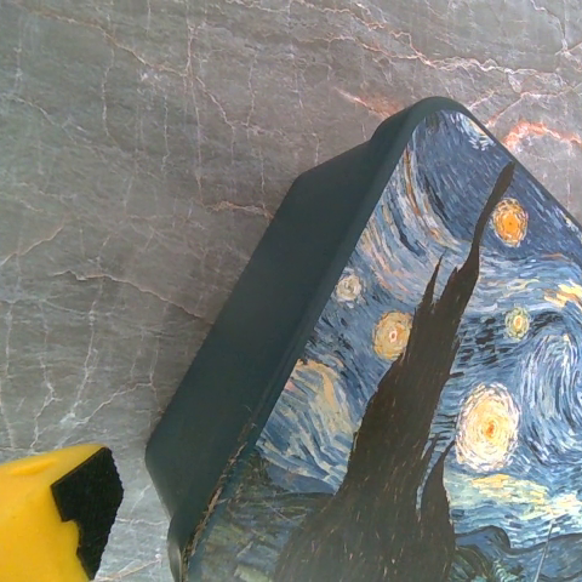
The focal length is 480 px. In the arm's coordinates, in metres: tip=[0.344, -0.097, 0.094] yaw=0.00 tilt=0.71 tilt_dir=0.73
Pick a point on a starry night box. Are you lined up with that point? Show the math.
Starry night box: pixel (427, 354)
Going straight down, the gripper lands at: (328, 454)
Gap right in the image ≈ 0.027 m
Gap up in the image ≈ 0.019 m
Image right, in the arm's axes = (cos(yaw), sin(yaw)) = (cos(0.00), sin(0.00)) = (1.000, 0.000)
Image up, in the arm's axes = (-sin(yaw), cos(yaw)) = (0.000, 1.000)
Move = gap right × image right + gap up × image up = 0.027 × (1.000, 0.000) + 0.019 × (0.000, 1.000) = (0.027, 0.019) m
Goal = tip + move = (0.344, -0.097) + (0.027, 0.019) = (0.371, -0.078) m
Length of the move = √(0.027² + 0.019²) = 0.033 m
Lined up (within 0.02 m)? 0.033 ≥ 0.02, so no
